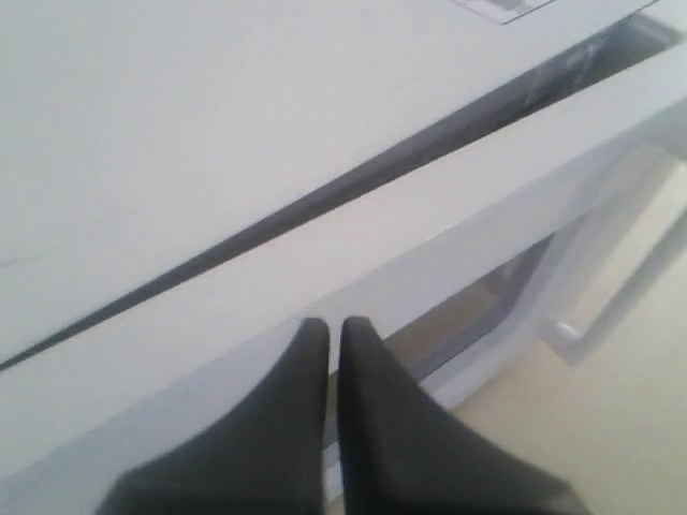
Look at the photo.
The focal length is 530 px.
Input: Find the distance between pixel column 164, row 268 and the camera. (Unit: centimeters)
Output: 15.7 cm.
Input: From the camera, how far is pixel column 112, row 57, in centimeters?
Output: 23.3 cm.
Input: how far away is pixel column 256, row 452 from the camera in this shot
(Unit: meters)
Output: 0.063 m.
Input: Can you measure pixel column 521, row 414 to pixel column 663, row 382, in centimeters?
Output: 11.6 cm.
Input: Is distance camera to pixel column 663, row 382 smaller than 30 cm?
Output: Nope.
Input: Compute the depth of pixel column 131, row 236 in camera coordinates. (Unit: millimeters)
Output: 165 mm.
